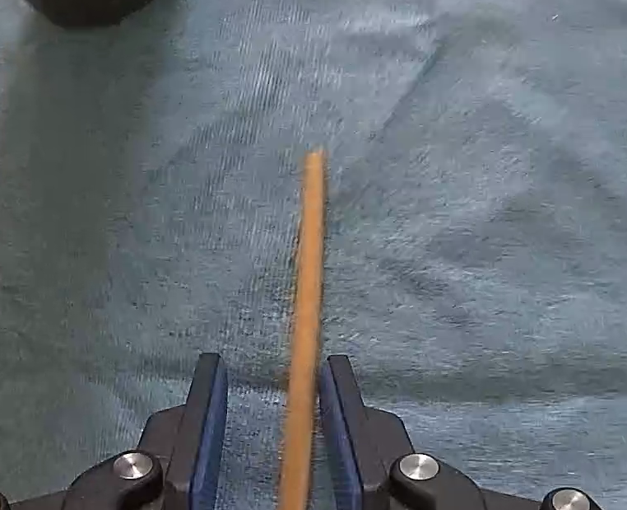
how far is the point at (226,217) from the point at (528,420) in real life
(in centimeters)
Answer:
About 10.0 cm.
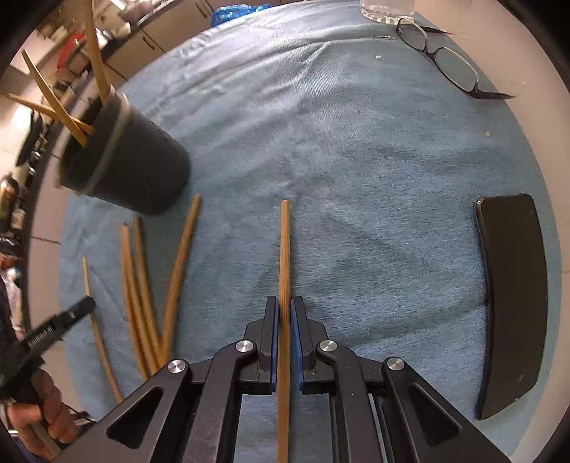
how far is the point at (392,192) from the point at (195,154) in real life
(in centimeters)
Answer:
About 16.2 cm.
